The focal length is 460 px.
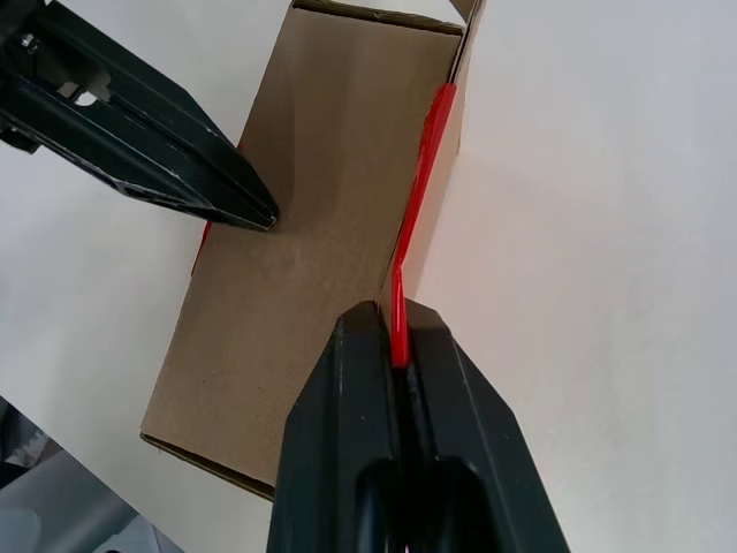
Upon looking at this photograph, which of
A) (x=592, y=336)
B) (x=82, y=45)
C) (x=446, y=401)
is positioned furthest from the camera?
(x=592, y=336)

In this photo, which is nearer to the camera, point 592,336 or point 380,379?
point 380,379

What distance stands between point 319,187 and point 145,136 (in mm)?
47

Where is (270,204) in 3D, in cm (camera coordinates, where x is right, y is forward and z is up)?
(-2.7, 13.3, 2.0)

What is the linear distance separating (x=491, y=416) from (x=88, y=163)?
0.113m

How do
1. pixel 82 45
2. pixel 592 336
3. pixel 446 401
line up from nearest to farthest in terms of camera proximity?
pixel 446 401
pixel 82 45
pixel 592 336

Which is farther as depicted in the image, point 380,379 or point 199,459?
point 199,459

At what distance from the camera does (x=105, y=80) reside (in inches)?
4.71

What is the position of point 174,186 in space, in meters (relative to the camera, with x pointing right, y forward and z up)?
(-0.049, 0.120, 0.023)

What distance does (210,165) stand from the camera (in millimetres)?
125

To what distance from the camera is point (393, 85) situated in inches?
5.03

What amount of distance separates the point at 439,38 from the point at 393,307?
87mm

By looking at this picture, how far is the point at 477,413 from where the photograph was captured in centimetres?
6.2

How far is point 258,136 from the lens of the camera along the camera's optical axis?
13.6 cm

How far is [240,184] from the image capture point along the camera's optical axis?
129mm

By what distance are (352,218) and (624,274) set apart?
137mm

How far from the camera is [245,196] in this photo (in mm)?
130

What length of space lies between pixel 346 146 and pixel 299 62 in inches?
1.20

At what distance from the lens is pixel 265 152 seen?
13.6 cm

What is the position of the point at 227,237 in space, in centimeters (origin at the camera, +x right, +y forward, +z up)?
(-4.0, 13.8, 1.1)

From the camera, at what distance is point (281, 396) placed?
117 millimetres

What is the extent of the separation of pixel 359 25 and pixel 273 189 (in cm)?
5.3

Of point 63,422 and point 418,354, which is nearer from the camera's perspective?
point 418,354
